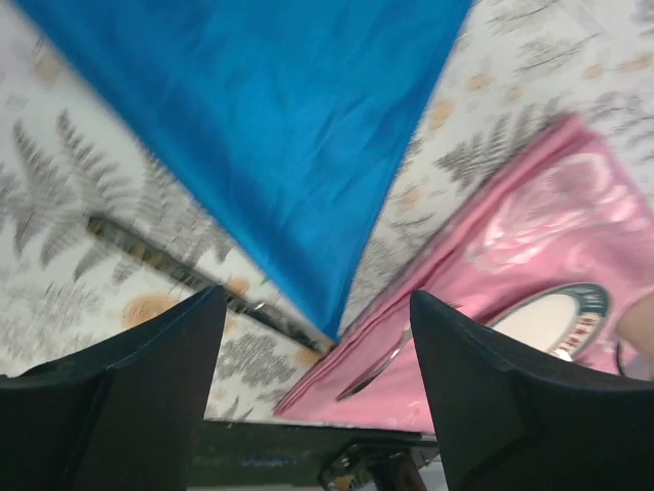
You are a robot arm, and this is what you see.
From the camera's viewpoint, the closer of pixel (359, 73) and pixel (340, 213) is pixel (359, 73).
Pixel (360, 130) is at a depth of 230 millimetres.
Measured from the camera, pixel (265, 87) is 199 millimetres away.
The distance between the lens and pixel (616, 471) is 51 millimetres.
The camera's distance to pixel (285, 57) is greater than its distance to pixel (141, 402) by 111 millimetres.
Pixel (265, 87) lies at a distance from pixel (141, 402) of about 162 millimetres.
